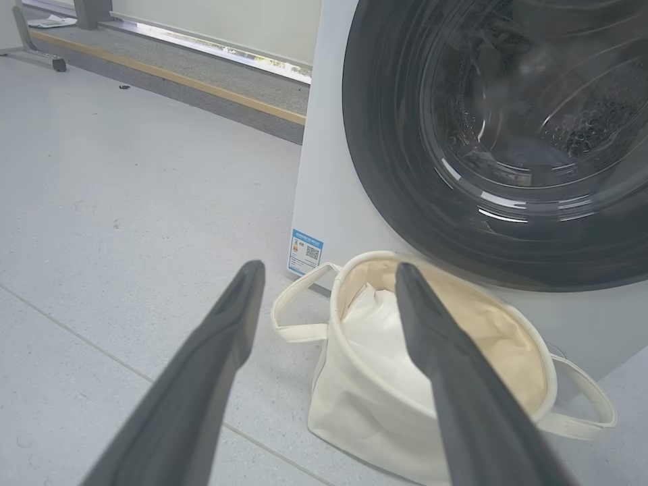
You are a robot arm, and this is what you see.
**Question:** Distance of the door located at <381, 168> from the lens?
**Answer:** 45.9 cm

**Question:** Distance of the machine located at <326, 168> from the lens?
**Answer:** 53.9 cm

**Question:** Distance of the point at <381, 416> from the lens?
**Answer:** 39.2 cm

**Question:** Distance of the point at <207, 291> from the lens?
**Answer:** 71.2 cm

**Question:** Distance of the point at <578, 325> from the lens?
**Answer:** 49.8 cm

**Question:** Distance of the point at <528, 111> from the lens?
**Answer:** 40.4 cm

